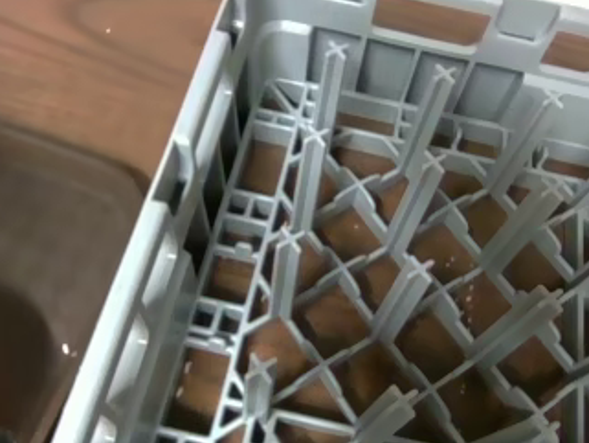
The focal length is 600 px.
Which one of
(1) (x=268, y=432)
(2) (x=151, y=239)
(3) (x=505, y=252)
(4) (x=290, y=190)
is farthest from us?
(4) (x=290, y=190)

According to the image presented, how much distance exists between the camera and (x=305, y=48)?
359mm

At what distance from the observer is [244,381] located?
27.5 centimetres

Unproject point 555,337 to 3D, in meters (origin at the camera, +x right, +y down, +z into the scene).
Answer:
(0.136, 0.061, 0.306)

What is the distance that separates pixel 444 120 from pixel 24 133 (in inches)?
10.14

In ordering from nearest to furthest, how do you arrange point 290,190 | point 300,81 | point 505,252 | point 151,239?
point 151,239 → point 505,252 → point 290,190 → point 300,81

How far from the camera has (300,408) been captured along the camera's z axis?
284mm

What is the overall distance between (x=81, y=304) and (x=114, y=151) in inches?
3.94

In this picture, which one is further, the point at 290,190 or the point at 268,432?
the point at 290,190

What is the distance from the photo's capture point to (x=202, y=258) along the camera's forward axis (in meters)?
0.31

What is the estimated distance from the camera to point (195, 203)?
0.28 meters

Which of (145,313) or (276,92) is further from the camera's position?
(276,92)

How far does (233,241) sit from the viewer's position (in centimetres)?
32.8

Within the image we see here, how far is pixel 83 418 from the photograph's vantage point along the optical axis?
0.19 m

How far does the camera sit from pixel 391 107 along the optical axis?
0.38 metres

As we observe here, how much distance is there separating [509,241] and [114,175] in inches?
8.86

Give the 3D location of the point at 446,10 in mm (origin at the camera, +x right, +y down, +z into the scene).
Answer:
(81, -112, 323)

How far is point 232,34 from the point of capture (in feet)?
0.98

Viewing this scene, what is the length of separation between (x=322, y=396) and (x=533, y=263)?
0.14 metres

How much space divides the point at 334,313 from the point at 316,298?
0.01 m

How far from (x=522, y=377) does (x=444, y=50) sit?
18.4 centimetres

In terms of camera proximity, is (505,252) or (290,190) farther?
(290,190)

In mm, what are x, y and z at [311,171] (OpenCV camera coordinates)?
(9, -26, 325)
